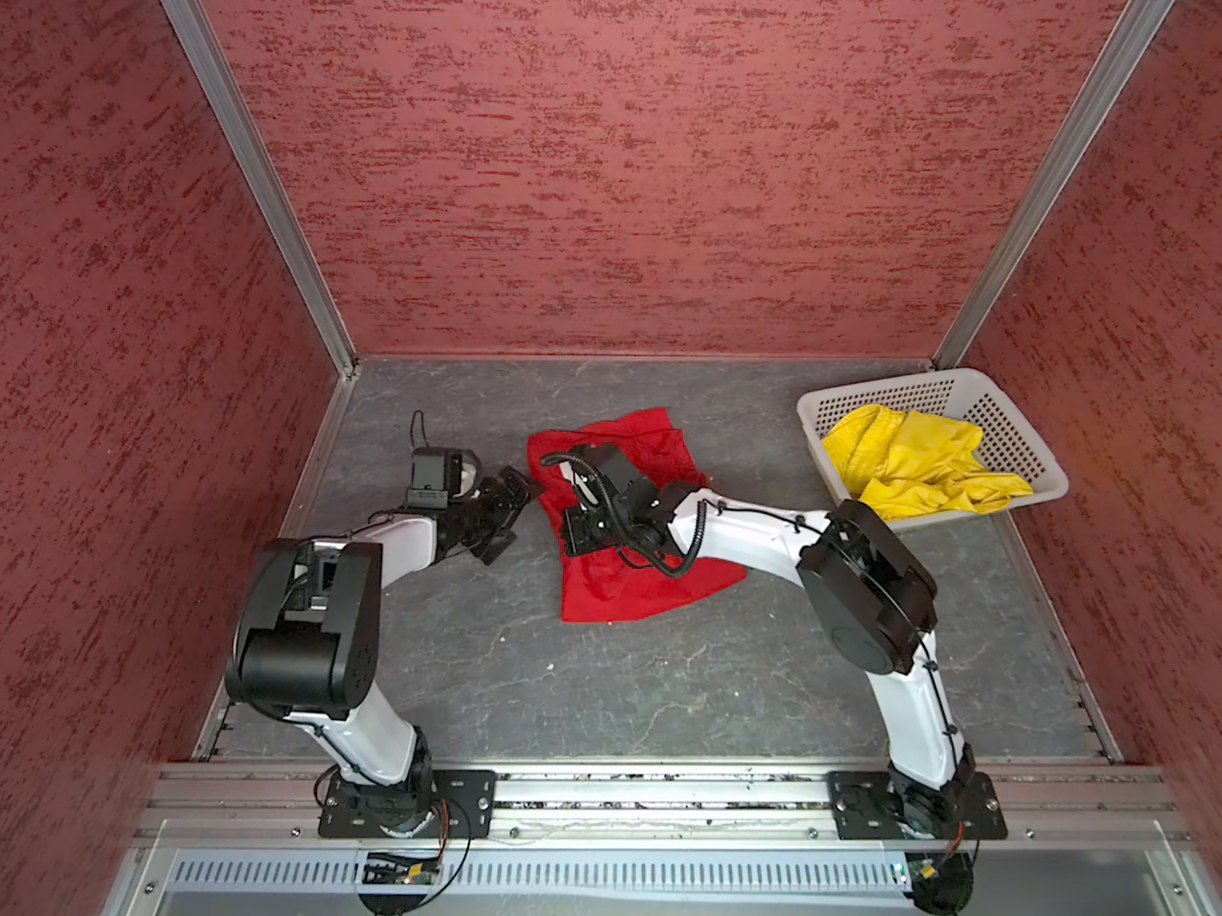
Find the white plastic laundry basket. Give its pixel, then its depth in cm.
(1008, 440), 103.8 cm
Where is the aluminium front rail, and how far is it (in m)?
(1103, 808), 0.769 m
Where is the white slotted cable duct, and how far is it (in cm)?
(200, 872), 71.2 cm
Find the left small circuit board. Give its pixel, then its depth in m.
(380, 868), 0.735 m
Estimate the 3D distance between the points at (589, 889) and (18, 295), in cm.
84.4
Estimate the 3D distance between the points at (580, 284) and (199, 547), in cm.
70.4
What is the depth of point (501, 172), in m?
0.96
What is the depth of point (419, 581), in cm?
94.4
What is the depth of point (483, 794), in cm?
75.4
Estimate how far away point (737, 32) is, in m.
0.82
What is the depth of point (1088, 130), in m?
0.90
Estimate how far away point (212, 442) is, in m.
0.86
